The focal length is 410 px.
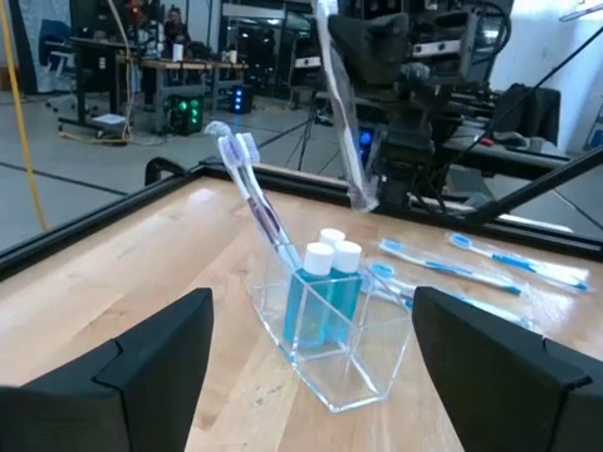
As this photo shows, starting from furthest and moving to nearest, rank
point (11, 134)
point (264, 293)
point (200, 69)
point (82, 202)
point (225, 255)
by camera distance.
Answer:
point (200, 69) > point (11, 134) > point (82, 202) > point (225, 255) > point (264, 293)

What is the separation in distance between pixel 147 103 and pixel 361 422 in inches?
157.14

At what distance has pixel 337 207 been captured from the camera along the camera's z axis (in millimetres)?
696

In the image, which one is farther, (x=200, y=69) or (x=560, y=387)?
(x=200, y=69)

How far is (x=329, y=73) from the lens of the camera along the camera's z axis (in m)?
0.343

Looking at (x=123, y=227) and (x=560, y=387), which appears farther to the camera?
(x=123, y=227)

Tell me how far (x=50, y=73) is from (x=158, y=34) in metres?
1.611

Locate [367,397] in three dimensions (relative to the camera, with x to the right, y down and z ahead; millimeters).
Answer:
(51, 135, 322)

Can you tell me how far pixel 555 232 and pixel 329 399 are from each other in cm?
55.7

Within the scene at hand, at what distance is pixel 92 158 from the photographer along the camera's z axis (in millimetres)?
2934

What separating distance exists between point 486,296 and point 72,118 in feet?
13.519

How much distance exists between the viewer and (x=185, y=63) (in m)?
3.201

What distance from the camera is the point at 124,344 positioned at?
70mm

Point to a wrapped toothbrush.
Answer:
(343, 113)

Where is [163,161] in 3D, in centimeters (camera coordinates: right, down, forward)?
(-25.2, -11.8, 72.7)

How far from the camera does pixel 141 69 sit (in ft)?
11.528

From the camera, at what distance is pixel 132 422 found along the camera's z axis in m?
0.060

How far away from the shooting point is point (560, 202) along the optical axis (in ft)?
10.557
